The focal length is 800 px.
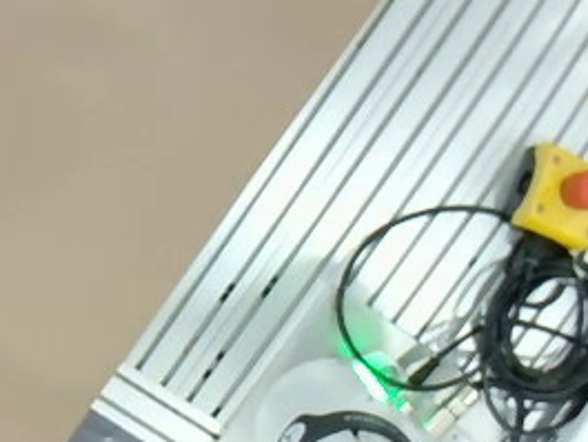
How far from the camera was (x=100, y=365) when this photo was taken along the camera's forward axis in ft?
2.021

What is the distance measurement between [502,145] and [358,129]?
144mm

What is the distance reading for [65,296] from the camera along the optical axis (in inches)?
23.86

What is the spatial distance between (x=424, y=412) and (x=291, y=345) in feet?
0.470

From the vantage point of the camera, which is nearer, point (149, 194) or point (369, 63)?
point (149, 194)

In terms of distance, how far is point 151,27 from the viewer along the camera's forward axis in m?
0.585

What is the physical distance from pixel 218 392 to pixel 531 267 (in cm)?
32.8

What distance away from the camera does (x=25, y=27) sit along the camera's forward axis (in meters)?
0.575

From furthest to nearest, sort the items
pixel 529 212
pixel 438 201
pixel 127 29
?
pixel 438 201, pixel 529 212, pixel 127 29

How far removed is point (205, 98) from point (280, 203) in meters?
0.181

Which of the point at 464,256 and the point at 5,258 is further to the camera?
the point at 464,256

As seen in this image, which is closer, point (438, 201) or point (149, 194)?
point (149, 194)

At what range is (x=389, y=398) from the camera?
0.729m

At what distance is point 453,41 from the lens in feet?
2.446

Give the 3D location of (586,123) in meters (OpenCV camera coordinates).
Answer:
(0.294, -0.101, 0.772)

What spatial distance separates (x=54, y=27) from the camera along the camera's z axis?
0.577 metres

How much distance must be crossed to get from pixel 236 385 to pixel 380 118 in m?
0.291

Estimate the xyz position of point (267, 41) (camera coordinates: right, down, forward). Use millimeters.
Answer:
(-18, -134, 595)

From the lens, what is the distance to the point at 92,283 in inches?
23.89

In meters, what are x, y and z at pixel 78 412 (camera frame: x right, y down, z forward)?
(-0.172, 0.153, 0.620)

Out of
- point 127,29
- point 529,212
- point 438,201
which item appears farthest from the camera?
point 438,201

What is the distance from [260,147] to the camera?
60.5cm

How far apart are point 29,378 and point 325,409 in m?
0.258
